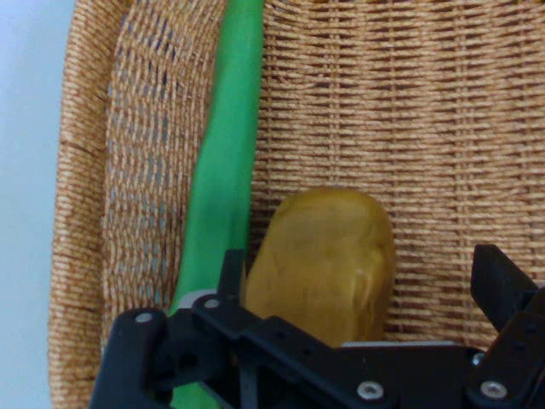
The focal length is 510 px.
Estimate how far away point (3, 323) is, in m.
0.293
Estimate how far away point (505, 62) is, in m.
0.236
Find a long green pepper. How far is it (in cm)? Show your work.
Location: (223, 162)
Edge pixels: (199, 153), (252, 162)
Apparent size = sqrt((252 - 199)^2 + (162 - 153)^2) = 54 px
Physical size: about 2.4 cm
Depth = focal length * physical size / apparent size = 510 * 2.4 / 54 = 22.7 cm
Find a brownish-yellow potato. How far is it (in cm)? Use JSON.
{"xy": [328, 263], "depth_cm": 19.9}
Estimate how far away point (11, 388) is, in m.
0.285
